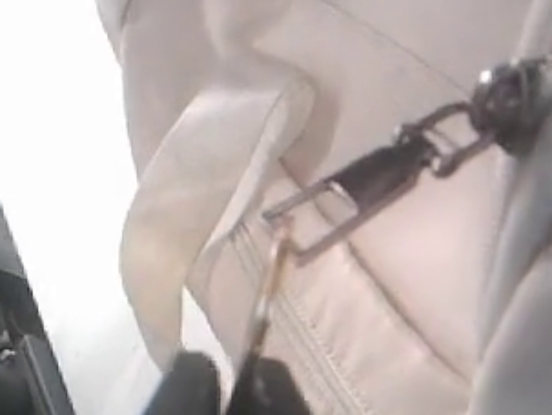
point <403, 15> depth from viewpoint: 0.326 m
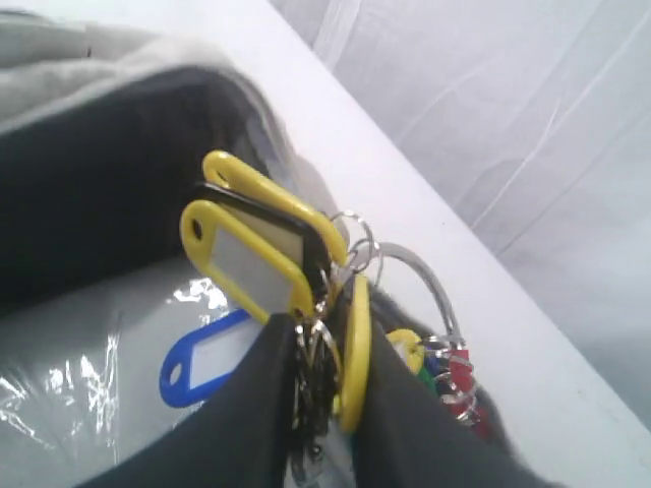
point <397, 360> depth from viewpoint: 0.095 m
